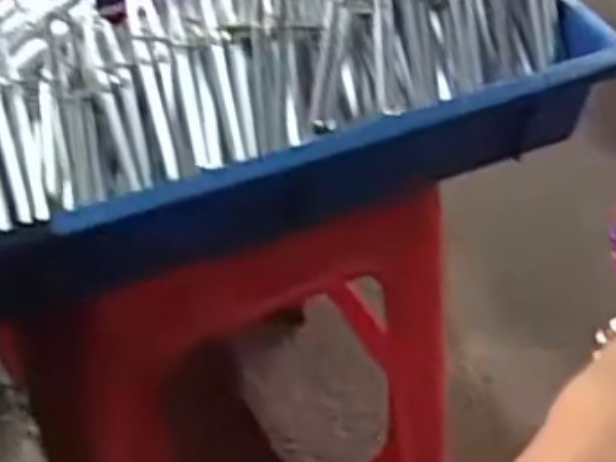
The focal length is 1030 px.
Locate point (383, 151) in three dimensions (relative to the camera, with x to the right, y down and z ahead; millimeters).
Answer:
(42, -44, 572)

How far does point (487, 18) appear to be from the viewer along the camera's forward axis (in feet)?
2.052

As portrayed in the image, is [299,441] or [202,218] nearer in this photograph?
[202,218]

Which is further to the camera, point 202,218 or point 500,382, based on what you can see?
point 500,382

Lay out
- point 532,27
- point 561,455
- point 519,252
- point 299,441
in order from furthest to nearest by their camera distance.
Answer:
point 519,252 → point 299,441 → point 532,27 → point 561,455

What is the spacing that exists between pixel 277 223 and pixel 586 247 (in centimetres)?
64.7

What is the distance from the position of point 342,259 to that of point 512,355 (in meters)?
0.445

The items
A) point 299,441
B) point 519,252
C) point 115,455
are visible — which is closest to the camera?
point 115,455

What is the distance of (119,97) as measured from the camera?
0.547m

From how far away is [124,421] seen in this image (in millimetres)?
861

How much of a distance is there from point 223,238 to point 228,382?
471 mm

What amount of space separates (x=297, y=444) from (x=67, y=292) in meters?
0.505

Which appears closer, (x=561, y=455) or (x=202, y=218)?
(x=561, y=455)

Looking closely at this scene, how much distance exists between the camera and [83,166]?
0.552m

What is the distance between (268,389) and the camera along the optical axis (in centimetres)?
104.1

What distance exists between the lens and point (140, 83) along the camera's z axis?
1.824ft

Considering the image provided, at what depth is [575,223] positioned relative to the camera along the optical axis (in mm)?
1125

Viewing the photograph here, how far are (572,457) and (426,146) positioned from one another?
1.166 feet

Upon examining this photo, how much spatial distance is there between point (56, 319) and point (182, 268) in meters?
0.076

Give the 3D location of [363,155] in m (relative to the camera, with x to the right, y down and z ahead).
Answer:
(0.030, -0.041, 0.564)

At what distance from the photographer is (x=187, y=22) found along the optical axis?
0.568 meters

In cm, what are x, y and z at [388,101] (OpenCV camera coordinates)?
(4.7, -7.5, 59.4)

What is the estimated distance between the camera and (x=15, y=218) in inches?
21.04
